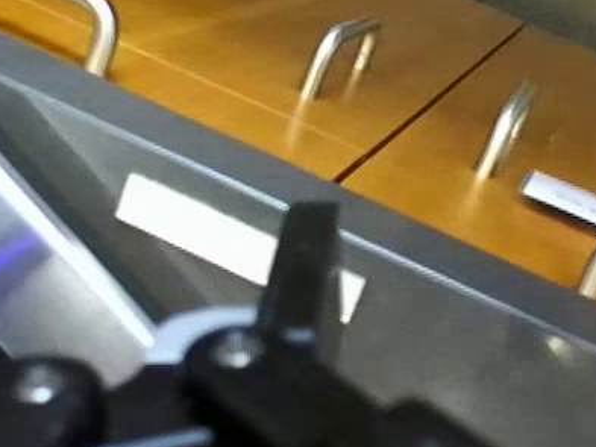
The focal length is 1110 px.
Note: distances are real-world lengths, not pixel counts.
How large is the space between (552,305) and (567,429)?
36mm

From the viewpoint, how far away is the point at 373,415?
0.10m

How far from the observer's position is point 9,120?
35.0 centimetres

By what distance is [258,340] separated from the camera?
119 mm

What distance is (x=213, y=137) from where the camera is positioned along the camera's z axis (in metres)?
0.36

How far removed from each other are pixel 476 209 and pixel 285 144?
3.37 inches

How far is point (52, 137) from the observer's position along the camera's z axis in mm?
347

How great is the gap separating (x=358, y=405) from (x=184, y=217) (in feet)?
0.79

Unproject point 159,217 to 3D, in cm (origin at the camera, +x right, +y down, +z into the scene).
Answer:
(-4.0, -0.2, 34.2)

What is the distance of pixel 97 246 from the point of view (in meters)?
0.35

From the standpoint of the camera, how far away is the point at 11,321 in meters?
0.30

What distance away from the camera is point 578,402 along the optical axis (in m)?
0.31

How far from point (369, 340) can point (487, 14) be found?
0.72 m

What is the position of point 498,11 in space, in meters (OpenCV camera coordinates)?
(0.191, -0.203, 1.039)

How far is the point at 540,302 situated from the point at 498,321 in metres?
0.02

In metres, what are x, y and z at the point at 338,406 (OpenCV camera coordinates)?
(0.004, 0.017, 0.108)

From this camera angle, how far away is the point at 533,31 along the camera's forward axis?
39.02 inches
